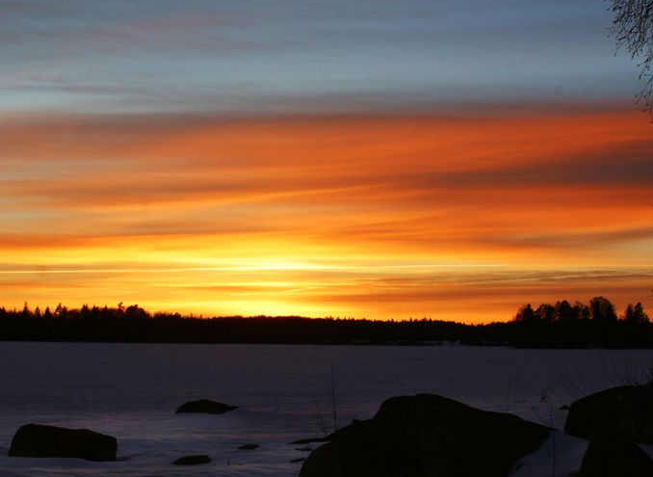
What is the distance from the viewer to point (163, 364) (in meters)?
74.1

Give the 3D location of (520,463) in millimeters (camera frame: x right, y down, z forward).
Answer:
(2157, 2514, 7759)

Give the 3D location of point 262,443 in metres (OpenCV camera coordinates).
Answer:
(-1.62, 5.18, 17.31)

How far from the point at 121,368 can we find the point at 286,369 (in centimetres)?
1529

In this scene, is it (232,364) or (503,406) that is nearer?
(503,406)

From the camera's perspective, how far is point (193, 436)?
19097mm

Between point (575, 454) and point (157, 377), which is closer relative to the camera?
point (575, 454)

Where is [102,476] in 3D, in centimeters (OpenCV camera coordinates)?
(-370, 393, 1120)

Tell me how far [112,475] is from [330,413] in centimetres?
1504

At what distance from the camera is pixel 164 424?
872 inches

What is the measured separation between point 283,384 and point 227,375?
11364 millimetres

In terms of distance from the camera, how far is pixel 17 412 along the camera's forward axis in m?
25.6

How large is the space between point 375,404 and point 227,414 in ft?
27.4

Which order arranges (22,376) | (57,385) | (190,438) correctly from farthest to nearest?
1. (22,376)
2. (57,385)
3. (190,438)

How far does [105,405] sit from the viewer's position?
29423mm

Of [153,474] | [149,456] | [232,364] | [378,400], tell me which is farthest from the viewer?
[232,364]

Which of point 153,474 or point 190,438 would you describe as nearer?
point 153,474

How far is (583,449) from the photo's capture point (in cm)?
792

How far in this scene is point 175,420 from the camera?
23.3 metres

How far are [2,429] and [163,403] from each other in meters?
11.4

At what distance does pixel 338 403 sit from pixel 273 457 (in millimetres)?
17321

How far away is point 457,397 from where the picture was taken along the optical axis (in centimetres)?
3320

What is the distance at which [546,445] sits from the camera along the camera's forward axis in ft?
26.5
